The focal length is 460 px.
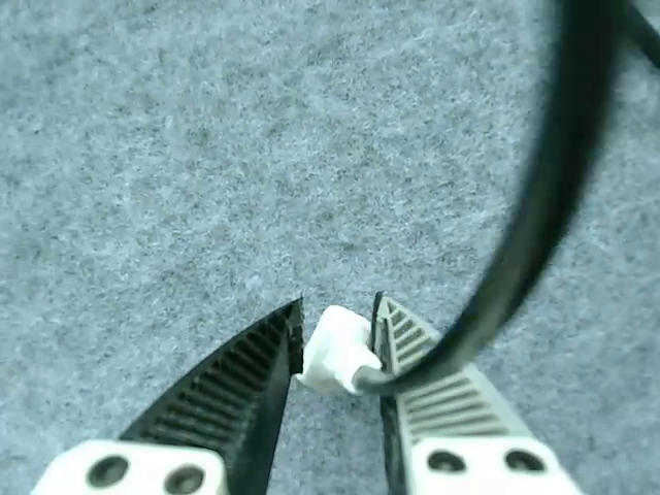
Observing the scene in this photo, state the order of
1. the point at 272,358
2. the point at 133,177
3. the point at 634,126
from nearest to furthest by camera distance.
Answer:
the point at 272,358, the point at 634,126, the point at 133,177

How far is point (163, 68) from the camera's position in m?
0.151

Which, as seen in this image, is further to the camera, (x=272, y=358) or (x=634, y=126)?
(x=634, y=126)

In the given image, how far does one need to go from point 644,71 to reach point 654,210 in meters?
0.039

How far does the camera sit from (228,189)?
0.150 m

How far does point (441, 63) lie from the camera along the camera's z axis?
139 millimetres

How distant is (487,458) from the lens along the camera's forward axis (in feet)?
0.238

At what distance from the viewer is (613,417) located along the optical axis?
0.137 metres

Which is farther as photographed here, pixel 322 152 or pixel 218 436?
pixel 322 152

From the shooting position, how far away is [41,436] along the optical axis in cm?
16.4

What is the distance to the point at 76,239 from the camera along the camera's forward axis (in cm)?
15.8

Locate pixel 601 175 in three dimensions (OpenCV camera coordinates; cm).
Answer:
(7.8, -2.1, 13.4)

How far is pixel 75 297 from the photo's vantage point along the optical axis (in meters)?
0.159

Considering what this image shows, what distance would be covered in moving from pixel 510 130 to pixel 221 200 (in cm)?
9.1

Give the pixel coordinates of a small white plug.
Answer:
[335,354]

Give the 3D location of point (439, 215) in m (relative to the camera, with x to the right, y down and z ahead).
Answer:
(0.033, -0.010, 0.141)

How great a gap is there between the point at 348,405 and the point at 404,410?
0.065 meters

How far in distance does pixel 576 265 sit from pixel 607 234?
12mm
